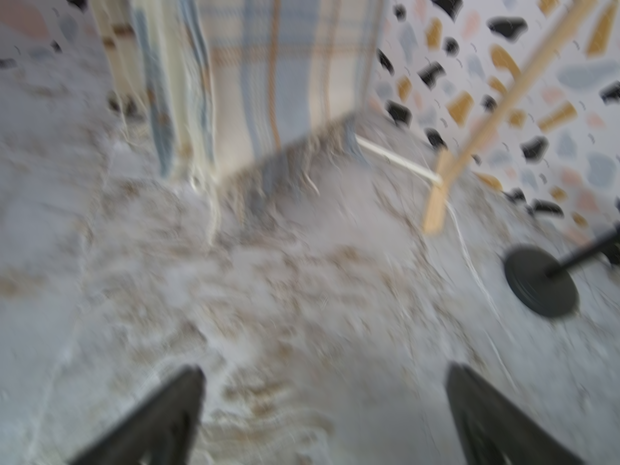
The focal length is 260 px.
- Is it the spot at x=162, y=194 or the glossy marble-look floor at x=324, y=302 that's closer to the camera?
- the glossy marble-look floor at x=324, y=302
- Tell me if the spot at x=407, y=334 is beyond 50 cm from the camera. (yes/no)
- no
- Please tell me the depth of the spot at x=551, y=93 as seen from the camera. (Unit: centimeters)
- 39.5 cm
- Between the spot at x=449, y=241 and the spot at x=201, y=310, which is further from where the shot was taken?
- the spot at x=449, y=241
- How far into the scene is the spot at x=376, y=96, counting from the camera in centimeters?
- 59.6 cm
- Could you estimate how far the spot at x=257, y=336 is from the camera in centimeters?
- 28.3 cm
